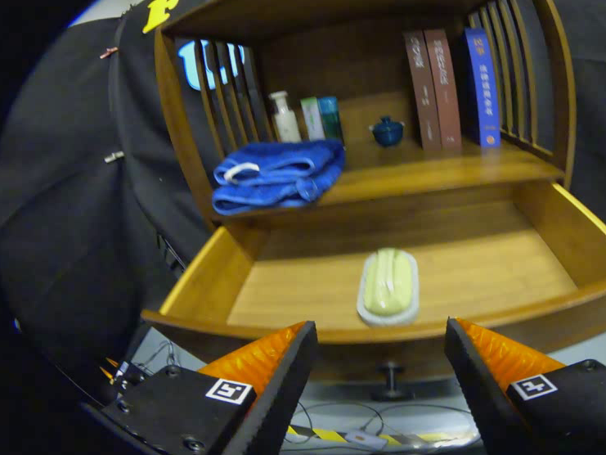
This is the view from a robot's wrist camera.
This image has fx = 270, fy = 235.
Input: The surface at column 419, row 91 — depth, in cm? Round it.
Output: It's about 38 cm away.
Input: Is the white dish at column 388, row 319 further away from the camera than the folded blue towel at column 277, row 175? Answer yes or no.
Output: No
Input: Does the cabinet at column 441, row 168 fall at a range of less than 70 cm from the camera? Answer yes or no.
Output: Yes
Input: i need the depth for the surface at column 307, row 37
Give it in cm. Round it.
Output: The depth is 50 cm.
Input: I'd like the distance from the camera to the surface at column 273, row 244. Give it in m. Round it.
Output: 0.52 m or so.
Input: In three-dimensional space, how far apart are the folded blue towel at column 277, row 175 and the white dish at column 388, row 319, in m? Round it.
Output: approx 0.26 m
